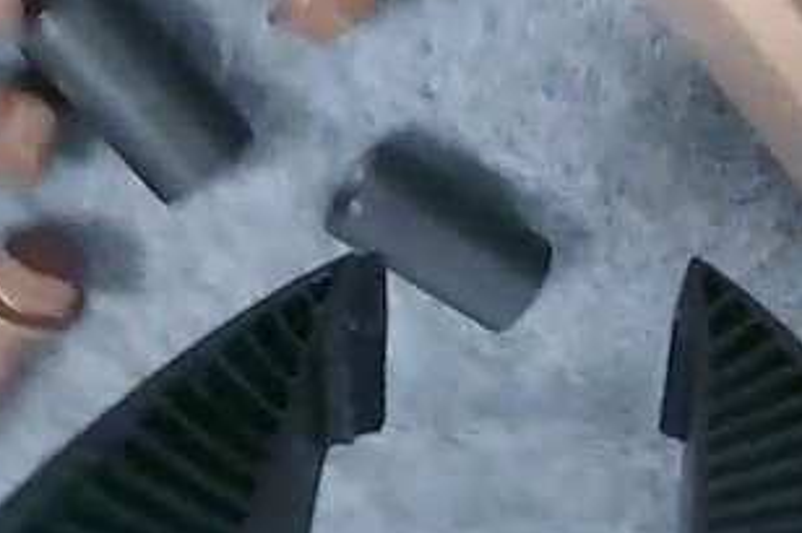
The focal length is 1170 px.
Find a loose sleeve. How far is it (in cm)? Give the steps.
Location: (438, 232)
Endpoints: (358, 169), (545, 283)
Apparent size = √((545 - 358)² + (283 - 169)²) = 219 px
Physical size ≈ 3.6 cm
Distance from the camera = focal length · physical size / apparent size = 1170 · 3.6 / 219 = 19.2 cm
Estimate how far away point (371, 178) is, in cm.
18.4
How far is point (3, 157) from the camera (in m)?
0.174
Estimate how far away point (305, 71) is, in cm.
19.3
